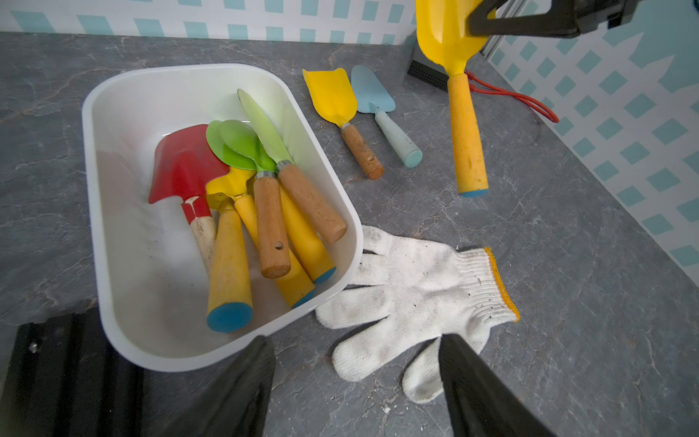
Relative to the point at (x=142, y=78), the point at (x=588, y=300) is further back by 8.8 cm.
From the camera's viewpoint, the farther of the point at (x=251, y=397) and the point at (x=557, y=197) is the point at (x=557, y=197).
The straight-line distance between the point at (x=303, y=99) and the point at (x=557, y=197) is 42.2 cm.
The estimated depth of the point at (x=283, y=35) from the camera is 43.8 cm.
In camera coordinates, the point at (x=303, y=99) has a depth of 35.1 cm.
The distance between the lens and the point at (x=267, y=62) is 37.0 cm.
